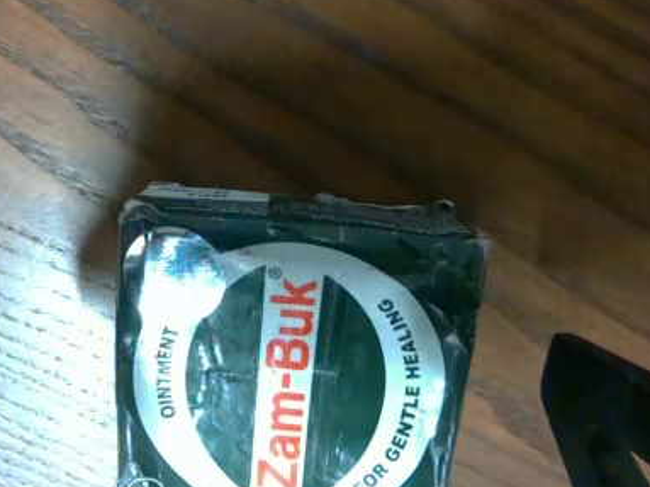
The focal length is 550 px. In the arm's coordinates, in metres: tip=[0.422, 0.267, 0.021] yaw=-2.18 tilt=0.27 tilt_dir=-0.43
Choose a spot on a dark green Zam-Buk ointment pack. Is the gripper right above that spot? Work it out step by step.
Dark green Zam-Buk ointment pack: pixel (296, 353)
Where the gripper would land: (246, 398)
Offset right in the picture ≈ 0.009 m
Offset up in the picture ≈ 0.009 m
Picture right, in the arm's axes = (cos(yaw), sin(yaw)) = (cos(-2.18), sin(-2.18)) = (-0.572, -0.820)
Picture up, in the arm's axes = (-sin(yaw), cos(yaw)) = (0.820, -0.572)
Move = offset right · picture right + offset up · picture up = 0.009 · (-0.572, -0.820) + 0.009 · (0.820, -0.572) = (0.002, -0.013) m
Goal = tip + move = (0.422, 0.267) + (0.002, -0.013) = (0.424, 0.254) m
Distance to move = √(0.002² + (-0.013)²) = 0.013 m
Lined up (within 0.02 m)? 0.013 < 0.02, so yes
